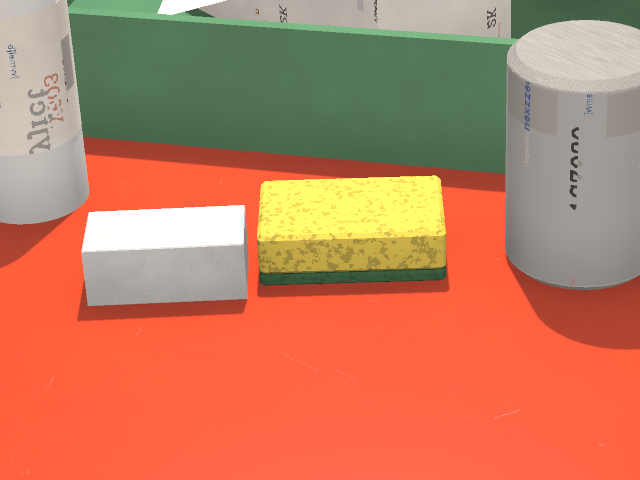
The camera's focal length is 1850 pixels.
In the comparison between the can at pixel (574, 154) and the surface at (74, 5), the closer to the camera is the can at pixel (574, 154).
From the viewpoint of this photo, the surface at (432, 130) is 38.6 inches away.
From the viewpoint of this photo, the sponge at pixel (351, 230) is 34.7 inches away.
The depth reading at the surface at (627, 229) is 33.9 inches.
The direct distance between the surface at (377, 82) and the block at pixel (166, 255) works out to 6.7 inches.
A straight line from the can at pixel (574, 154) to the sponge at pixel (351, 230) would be 4.5 inches long.
